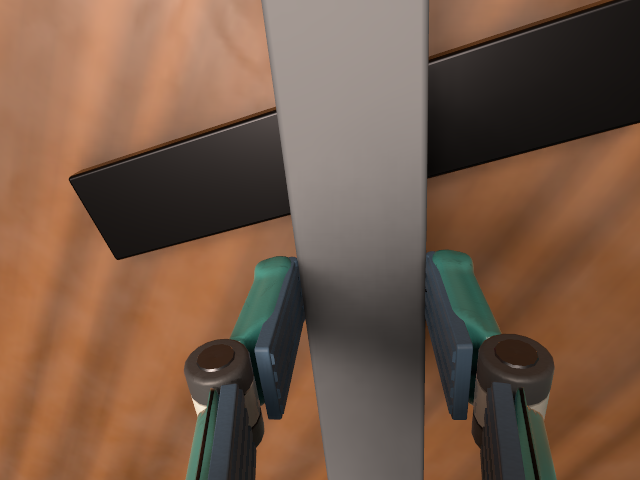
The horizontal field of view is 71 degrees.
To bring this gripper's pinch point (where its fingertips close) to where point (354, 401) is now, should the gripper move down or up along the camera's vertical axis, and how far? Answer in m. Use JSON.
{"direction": "down", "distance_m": 0.038}

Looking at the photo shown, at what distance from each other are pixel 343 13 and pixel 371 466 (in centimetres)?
16.4

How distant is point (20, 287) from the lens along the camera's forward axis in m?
0.277

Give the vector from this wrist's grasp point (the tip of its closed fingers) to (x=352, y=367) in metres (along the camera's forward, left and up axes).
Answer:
(0.024, 0.001, -0.023)

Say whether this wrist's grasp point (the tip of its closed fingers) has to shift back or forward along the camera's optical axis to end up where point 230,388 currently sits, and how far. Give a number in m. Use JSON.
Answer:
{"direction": "back", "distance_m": 0.039}

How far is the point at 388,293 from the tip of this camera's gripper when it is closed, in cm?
1.3

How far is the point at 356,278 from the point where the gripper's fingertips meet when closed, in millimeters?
12

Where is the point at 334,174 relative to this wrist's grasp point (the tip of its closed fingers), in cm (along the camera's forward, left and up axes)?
(-0.8, 0.9, 4.0)

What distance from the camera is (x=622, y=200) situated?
0.701 feet

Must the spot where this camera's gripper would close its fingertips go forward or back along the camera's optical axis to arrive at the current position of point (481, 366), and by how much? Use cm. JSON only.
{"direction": "back", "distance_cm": 3.9}

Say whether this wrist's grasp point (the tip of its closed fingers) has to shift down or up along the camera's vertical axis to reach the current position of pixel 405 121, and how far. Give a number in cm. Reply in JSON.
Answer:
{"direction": "up", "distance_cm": 5.2}

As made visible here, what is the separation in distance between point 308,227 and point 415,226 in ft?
0.103

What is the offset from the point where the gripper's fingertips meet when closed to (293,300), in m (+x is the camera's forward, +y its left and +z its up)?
(0.001, 0.021, 0.003)

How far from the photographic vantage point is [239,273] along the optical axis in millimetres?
255

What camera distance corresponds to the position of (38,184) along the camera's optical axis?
0.793 feet

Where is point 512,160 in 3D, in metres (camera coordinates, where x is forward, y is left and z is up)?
(0.210, -0.090, 0.037)

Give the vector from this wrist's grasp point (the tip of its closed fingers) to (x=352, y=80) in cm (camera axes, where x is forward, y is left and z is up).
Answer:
(-2.0, 0.4, 6.2)

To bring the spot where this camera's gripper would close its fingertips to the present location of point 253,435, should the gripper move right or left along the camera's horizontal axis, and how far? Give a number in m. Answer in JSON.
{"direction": "left", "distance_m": 0.029}

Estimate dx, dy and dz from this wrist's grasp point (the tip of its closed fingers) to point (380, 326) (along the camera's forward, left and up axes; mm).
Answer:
(15, -7, -7)
